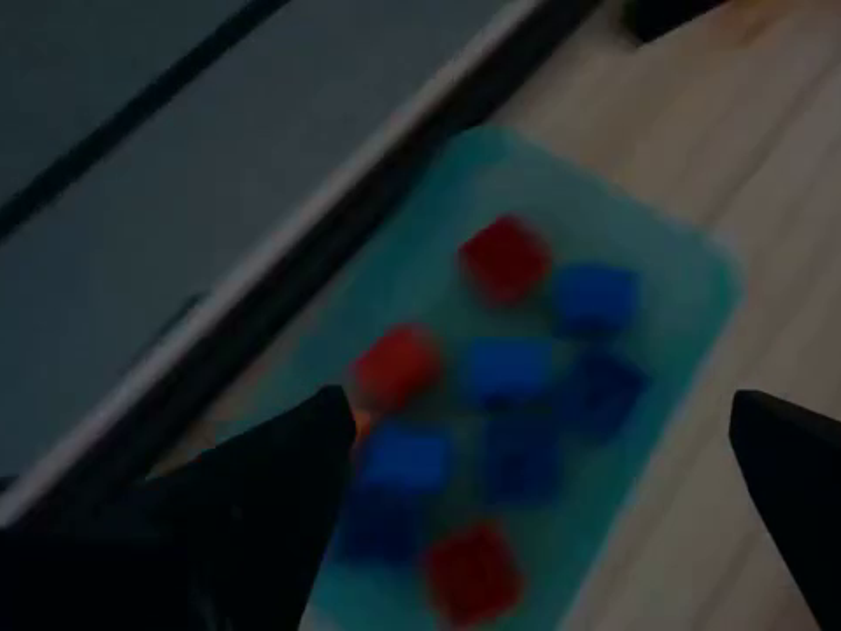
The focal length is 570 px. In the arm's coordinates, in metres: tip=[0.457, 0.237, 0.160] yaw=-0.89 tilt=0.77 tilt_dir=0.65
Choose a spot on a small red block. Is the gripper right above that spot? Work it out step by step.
Small red block: at (396, 368)
Spot straight below the gripper: (517, 498)
Gap right in the picture ≈ -0.050 m
Gap up in the picture ≈ 0.049 m
Picture right, in the arm's axes = (cos(yaw), sin(yaw)) = (cos(-0.89), sin(-0.89)) = (0.629, -0.777)
Picture up, in the arm's axes = (-sin(yaw), cos(yaw)) = (0.777, 0.629)
Move = gap right × picture right + gap up × picture up = -0.050 × (0.629, -0.777) + 0.049 × (0.777, 0.629) = (0.007, 0.070) m
Target = tip + move = (0.457, 0.237) + (0.007, 0.070) = (0.464, 0.307) m
Length of the move = √(0.007² + 0.070²) = 0.070 m
Lined up (within 0.02 m)? 0.070 ≥ 0.02, so no
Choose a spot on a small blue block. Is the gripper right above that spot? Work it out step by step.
Small blue block: at (594, 288)
Spot straight below the gripper: (517, 498)
Gap right in the picture ≈ 0.033 m
Gap up in the picture ≈ 0.084 m
Picture right, in the arm's axes = (cos(yaw), sin(yaw)) = (cos(-0.89), sin(-0.89)) = (0.629, -0.777)
Picture up, in the arm's axes = (-sin(yaw), cos(yaw)) = (0.777, 0.629)
Move = gap right × picture right + gap up × picture up = 0.033 × (0.629, -0.777) + 0.084 × (0.777, 0.629) = (0.086, 0.027) m
Target = tip + move = (0.457, 0.237) + (0.086, 0.027) = (0.543, 0.264) m
Length of the move = √(0.086² + 0.027²) = 0.090 m
Lined up (within 0.02 m)? 0.090 ≥ 0.02, so no
